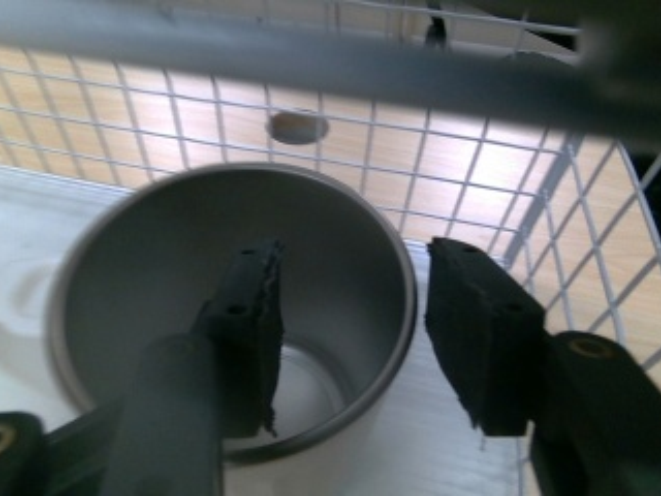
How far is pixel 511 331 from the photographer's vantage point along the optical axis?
0.073 metres

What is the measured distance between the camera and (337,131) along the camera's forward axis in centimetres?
34.3

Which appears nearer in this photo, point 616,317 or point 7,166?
point 616,317

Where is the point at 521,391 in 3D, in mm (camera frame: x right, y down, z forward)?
(32, 24, 76)

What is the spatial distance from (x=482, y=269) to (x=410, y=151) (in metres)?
0.254

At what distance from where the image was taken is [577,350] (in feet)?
0.228

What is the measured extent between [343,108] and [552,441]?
0.331m

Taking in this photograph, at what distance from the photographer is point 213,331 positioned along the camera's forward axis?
72mm

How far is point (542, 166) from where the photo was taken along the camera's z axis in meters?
0.325

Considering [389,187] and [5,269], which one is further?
[389,187]

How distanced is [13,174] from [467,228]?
295 millimetres

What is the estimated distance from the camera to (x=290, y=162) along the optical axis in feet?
1.051

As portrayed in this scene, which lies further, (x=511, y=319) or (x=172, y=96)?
(x=172, y=96)

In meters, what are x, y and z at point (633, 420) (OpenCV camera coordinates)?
(0.037, 0.021, 0.055)

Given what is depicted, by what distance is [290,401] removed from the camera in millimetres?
186

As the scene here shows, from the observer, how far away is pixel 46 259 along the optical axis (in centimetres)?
23.8

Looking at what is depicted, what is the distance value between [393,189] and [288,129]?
10.1 centimetres

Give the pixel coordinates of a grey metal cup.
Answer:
[189, 269]
